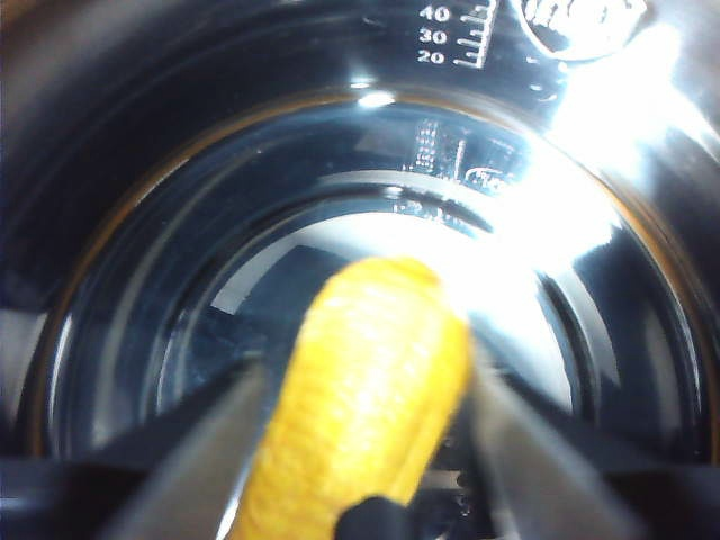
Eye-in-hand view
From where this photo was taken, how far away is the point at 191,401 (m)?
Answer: 0.115
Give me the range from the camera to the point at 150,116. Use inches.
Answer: 5.6
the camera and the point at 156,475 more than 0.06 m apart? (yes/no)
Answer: Yes.
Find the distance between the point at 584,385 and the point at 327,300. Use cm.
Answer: 8.6
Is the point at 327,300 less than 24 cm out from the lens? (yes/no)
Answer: Yes.
